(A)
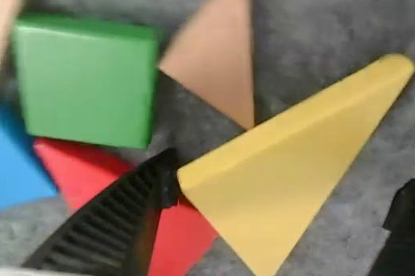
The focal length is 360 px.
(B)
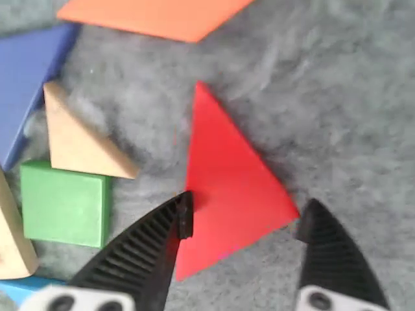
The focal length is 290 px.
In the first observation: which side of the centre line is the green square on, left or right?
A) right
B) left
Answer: B
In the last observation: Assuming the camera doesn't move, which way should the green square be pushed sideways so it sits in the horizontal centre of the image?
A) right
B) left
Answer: A
